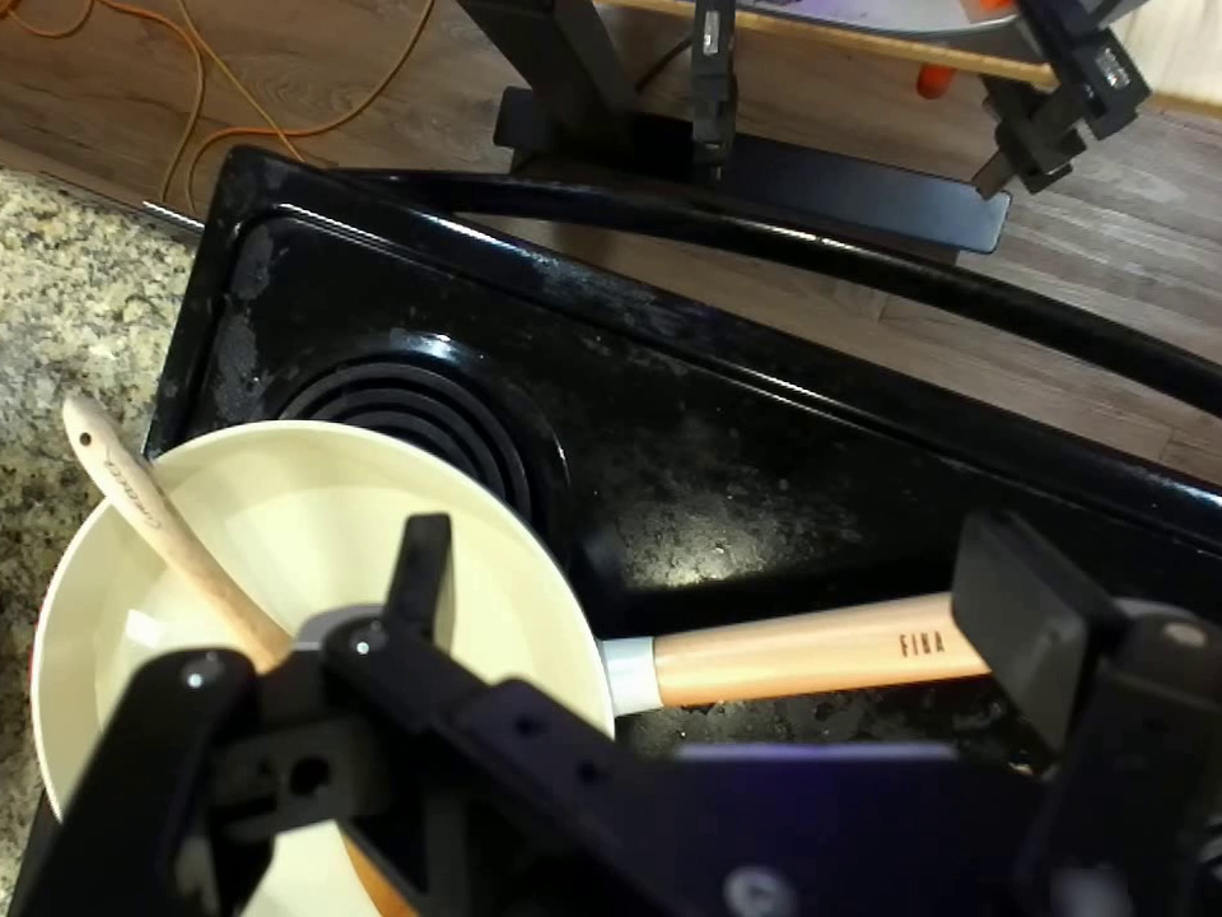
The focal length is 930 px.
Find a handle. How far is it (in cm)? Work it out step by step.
Pixel: (880, 645)
Endpoints: (789, 617), (799, 693)
Size in pixels = √((799 − 789)² + (693 − 617)²) = 77 px
True size ≈ 3.3 cm
Depth = focal length × true size ÷ size in pixels = 930 × 3.3 ÷ 77 = 39.9 cm
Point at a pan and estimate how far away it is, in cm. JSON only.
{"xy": [297, 492], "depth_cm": 46.6}
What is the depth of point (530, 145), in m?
1.266
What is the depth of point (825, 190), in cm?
119.1
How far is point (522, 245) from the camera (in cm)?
44.6
